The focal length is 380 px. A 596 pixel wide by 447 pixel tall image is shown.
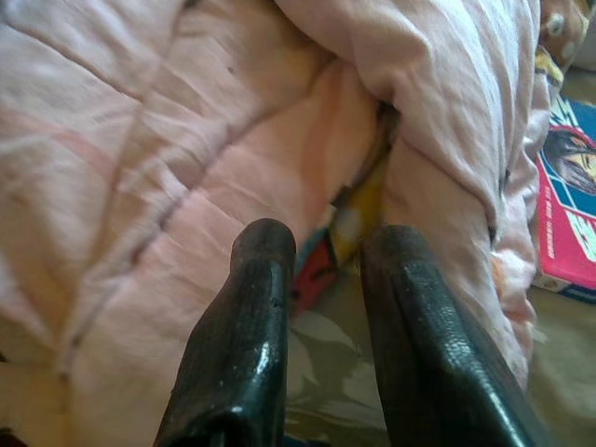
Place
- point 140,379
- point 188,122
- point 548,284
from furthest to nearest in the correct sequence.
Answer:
1. point 548,284
2. point 188,122
3. point 140,379

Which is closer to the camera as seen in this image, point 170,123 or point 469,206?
point 469,206

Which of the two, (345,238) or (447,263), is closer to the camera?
(447,263)

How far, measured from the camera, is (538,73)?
0.195m

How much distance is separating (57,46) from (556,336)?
0.274 metres

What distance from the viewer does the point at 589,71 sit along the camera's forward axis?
0.842ft

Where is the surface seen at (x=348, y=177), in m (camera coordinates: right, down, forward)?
(0.017, -0.018, 0.138)

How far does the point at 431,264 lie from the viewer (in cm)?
7.2

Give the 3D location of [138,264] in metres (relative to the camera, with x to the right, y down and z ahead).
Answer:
(-0.055, 0.013, 0.125)

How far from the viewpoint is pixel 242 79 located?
0.522 feet

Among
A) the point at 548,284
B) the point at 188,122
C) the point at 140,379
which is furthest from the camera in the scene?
the point at 548,284

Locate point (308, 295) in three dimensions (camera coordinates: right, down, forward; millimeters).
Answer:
(3, 29, 154)

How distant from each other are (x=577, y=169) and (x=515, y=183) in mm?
63

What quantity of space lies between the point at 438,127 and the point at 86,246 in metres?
0.131

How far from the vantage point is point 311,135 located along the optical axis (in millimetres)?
145

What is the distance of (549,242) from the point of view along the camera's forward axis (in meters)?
0.186

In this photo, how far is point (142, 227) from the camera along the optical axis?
0.128 m

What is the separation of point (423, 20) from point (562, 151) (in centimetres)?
14.6

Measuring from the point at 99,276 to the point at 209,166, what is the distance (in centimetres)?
5.3

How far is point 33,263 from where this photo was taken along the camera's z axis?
14.1cm

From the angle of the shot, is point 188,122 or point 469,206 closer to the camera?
point 469,206

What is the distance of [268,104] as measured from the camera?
0.504 feet
